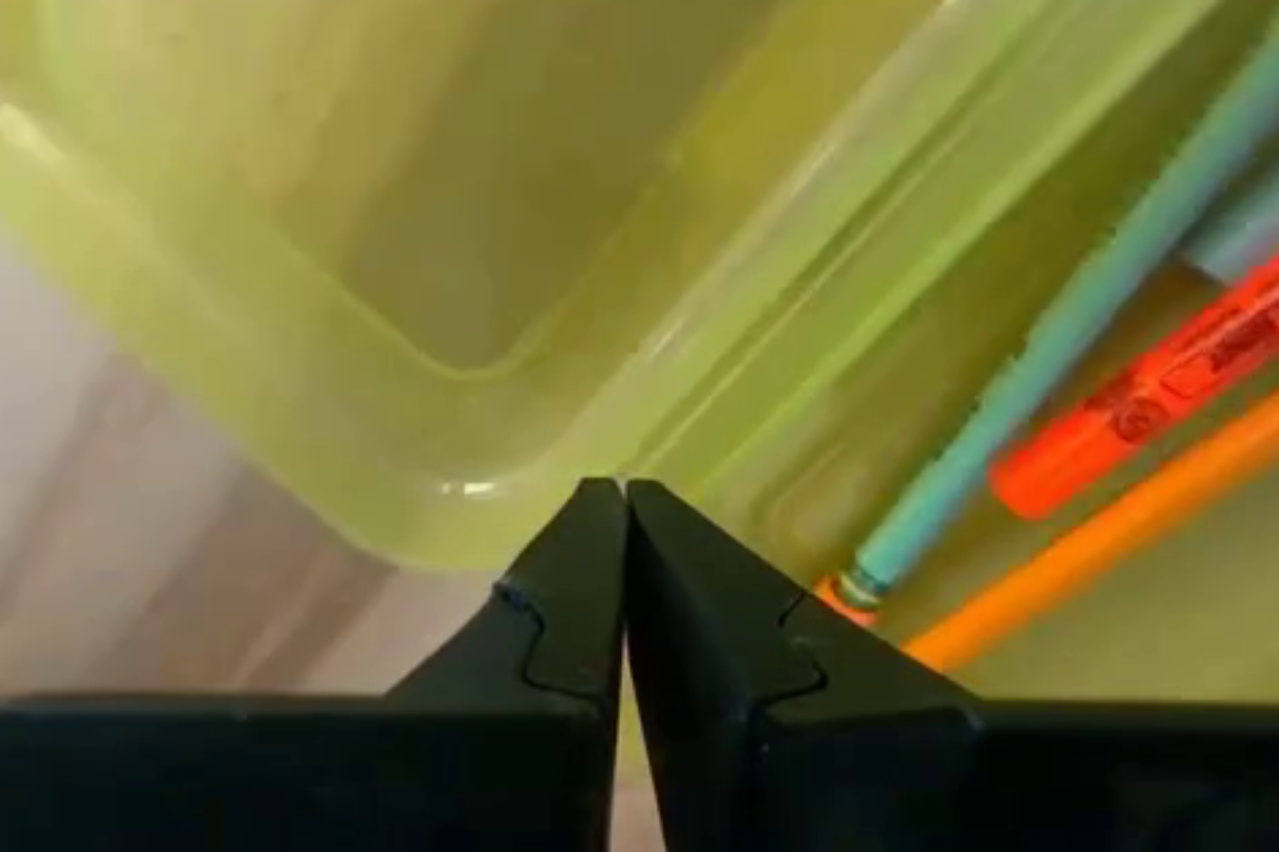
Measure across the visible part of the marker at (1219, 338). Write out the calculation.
Real size ≈ 1.0 cm
Endpoints: (1200, 313), (1246, 374)
Apparent size = √((1246 - 1200)² + (374 - 313)²) = 76 px
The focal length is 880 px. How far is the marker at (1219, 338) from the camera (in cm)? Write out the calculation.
Distance = focal length × real size / apparent size = 880 × 1.0 / 76 = 11.6 cm
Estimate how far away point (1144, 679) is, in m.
0.155
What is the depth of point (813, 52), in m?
0.127
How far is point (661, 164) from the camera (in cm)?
13.7
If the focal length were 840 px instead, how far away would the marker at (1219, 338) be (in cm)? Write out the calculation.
Distance = focal length × real size / apparent size = 840 × 1.0 / 76 = 11.1 cm
